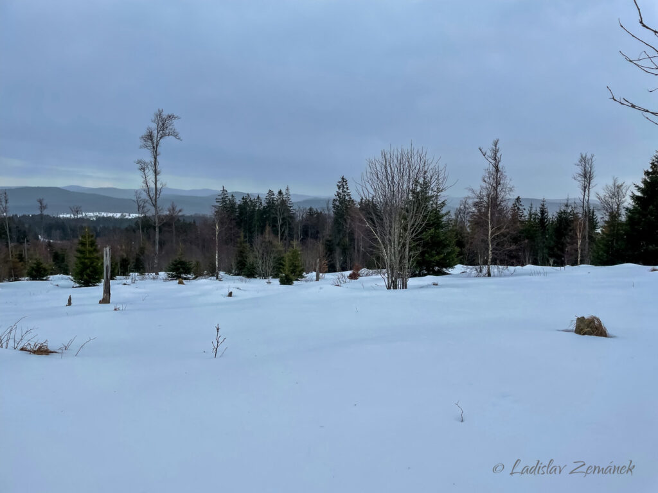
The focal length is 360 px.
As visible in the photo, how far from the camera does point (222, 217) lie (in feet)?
127

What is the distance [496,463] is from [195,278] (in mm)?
25634

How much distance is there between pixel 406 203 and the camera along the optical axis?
34.3 feet

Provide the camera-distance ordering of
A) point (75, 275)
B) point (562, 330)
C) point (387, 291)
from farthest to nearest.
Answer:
point (75, 275), point (387, 291), point (562, 330)

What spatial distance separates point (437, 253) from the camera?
1694 centimetres

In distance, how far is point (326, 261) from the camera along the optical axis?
33.8 metres

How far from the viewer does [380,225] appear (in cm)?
1069

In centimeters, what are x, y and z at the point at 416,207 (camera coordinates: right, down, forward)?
(258, -115, 1055)

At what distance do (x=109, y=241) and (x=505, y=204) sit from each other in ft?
142

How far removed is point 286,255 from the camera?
80.7 feet

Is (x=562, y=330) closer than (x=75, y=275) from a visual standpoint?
Yes

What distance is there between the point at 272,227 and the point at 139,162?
101 ft

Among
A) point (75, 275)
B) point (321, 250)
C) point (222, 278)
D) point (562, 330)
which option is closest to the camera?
point (562, 330)

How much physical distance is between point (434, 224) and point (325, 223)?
3749 cm

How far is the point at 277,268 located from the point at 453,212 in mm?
23412

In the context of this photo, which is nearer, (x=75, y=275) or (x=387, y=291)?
(x=387, y=291)

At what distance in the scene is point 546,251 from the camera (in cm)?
3550

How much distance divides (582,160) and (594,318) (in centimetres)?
3001

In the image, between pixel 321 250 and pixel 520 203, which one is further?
pixel 520 203

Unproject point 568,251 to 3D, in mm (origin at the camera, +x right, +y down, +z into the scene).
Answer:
(21652, 436, 32250)

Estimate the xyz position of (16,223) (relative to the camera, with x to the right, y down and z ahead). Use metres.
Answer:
(-51.54, -3.87, 58.78)

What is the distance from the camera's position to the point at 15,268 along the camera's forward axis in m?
27.8

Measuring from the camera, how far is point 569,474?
1.85m
